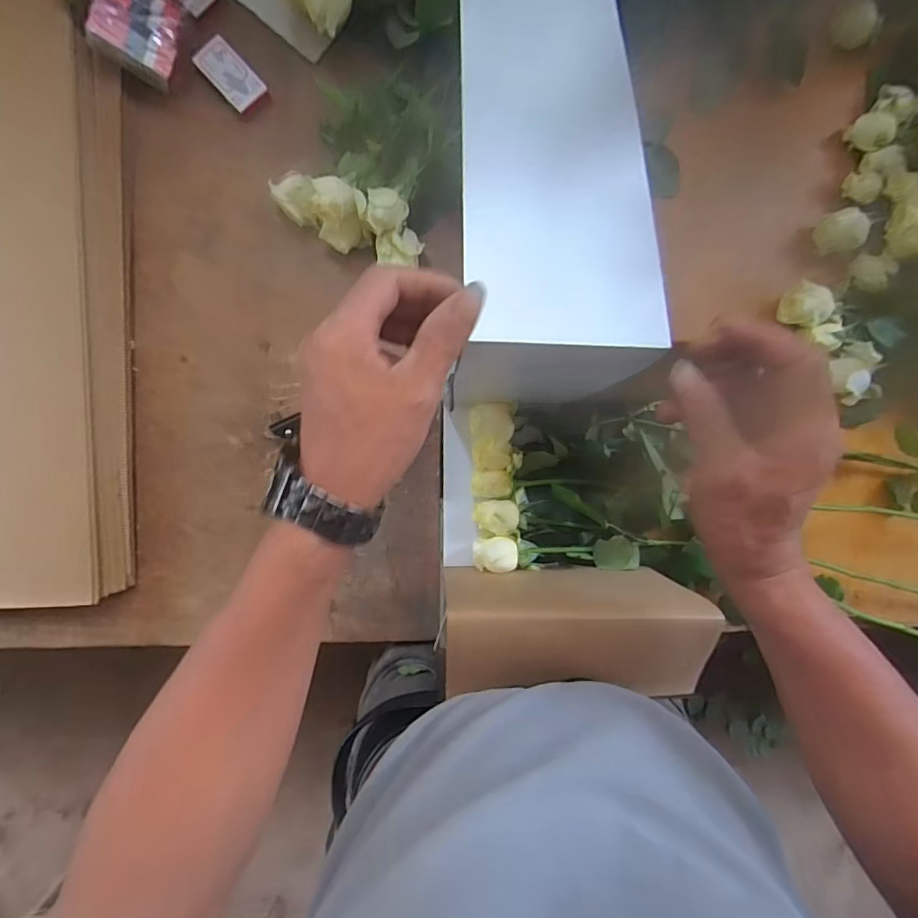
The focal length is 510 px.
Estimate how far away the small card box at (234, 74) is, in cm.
53.0
